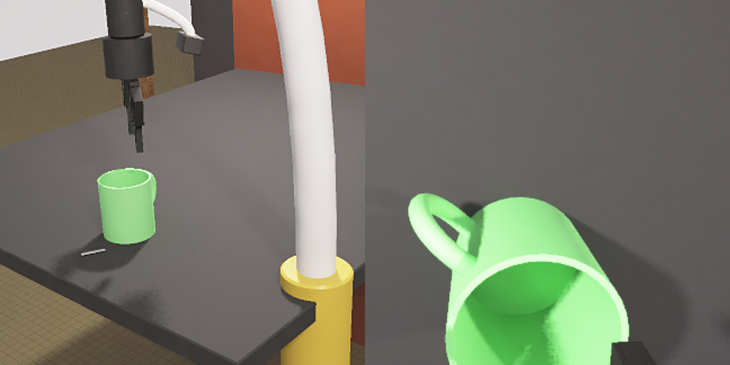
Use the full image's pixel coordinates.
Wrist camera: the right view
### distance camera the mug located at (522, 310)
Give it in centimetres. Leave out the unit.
27.8

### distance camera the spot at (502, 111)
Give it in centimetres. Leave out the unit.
25.2

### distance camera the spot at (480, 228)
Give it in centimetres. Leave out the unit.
23.1

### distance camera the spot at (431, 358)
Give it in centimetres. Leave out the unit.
28.0

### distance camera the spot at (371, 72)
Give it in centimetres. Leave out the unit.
23.5

